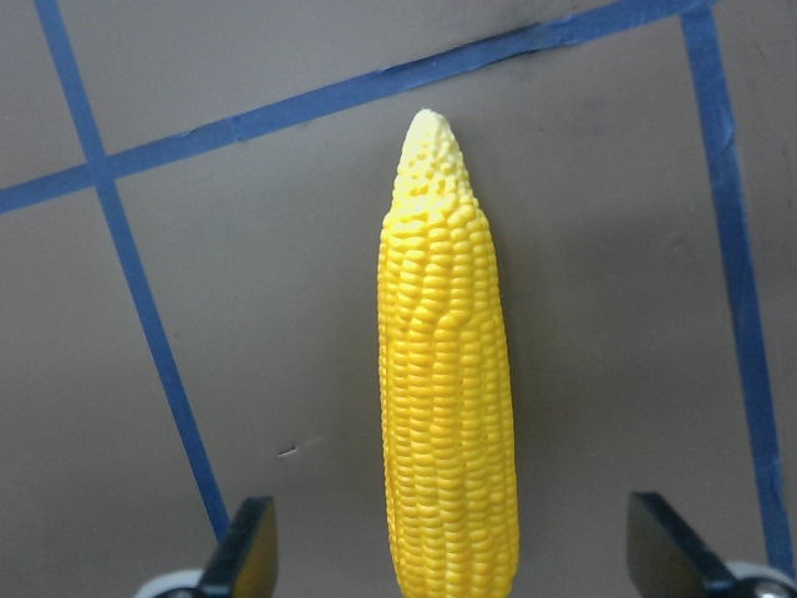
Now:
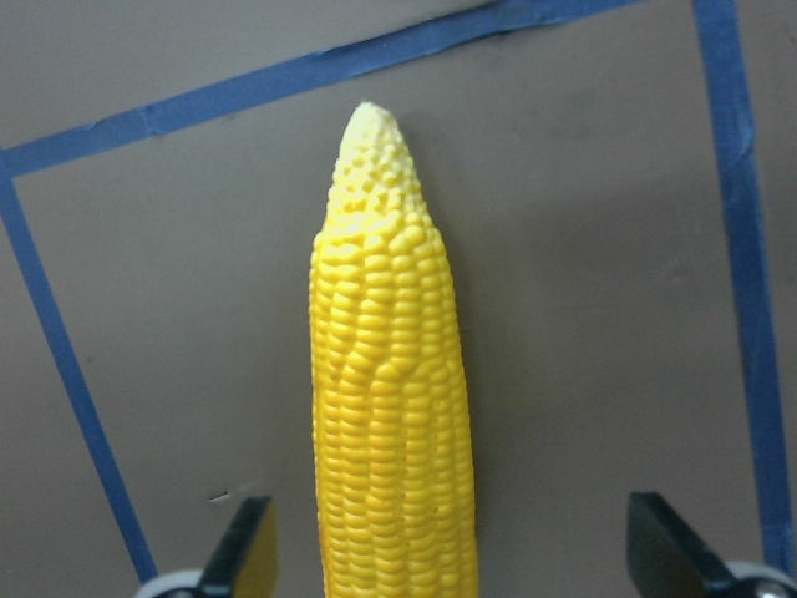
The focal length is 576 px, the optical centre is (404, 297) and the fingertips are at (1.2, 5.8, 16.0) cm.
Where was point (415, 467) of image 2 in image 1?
[470, 400]
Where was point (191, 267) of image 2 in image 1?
[268, 251]
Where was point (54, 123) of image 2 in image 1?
[153, 132]
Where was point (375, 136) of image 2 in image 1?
[434, 135]
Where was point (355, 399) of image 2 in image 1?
[421, 345]
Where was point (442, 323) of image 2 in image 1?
[489, 283]
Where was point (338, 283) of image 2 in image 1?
[406, 252]
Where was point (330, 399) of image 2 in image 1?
[399, 348]
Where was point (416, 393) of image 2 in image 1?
[470, 339]
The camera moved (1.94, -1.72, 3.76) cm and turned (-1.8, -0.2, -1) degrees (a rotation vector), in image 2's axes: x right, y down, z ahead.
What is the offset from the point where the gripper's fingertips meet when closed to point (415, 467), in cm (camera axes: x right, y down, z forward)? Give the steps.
In image 1: (470, 400)
Lens distortion: small
Without the rotation = (470, 400) rotated by (1.8, 0.2, 1) degrees = (470, 383)
Shift in y = 383 - 467 = -84 px
Pixels from centre = 383 - 297 = 86 px
Depth = (focal length * move down - pixels from centre * move ahead) / shift = (576 * (-1.72) - 86 * 3.76) / (-84) = (-990.72 - 323.36) / (-84) = -1314.08 / (-84) = 15.6 cm
Right of the camera = (x - centre x) * depth / focal length = (415 - 404) * 15.6 / 576 = 0.3 cm
Down from the camera = (y - centre y) * depth / focal length = (467 - 297) * 15.6 / 576 = 4.6 cm
From the fingertips = (right, down, depth) - fingertips = (0.3, 4.6, 15.6) - (1.2, 5.8, 16.0) = (-0.9, -1.2, -0.4) cm
If I closed now, would that point be between the fingertips? maybe
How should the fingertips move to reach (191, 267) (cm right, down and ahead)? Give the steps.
In image 1: (268, 251)
Lens distortion: small
Without the rotation = (268, 251) rotated by (1.8, 0.2, 1) degrees = (271, 230)
Shift in x = 271 - 191 = 80 px
Pixels from centre = 271 - 404 = -133 px
Depth = (focal length * move right - pixels from centre * move ahead) / shift = (576 * 1.94 - (-133) * 3.76) / 80 = (1117.44 - (-500.08)) / 80 = 1617.52 / 80 = 20.2 cm
Right of the camera = (x - centre x) * depth / focal length = (191 - 404) * 20.2 / 576 = -7.5 cm
Down from the camera = (y - centre y) * depth / focal length = (267 - 297) * 20.2 / 576 = -1.1 cm
From the fingertips = (right, down, depth) - fingertips = (-7.5, -1.1, 20.2) - (1.2, 5.8, 16.0) = (-8.7, -6.9, 4.2) cm
If I closed now, would that point be between the fingertips? no
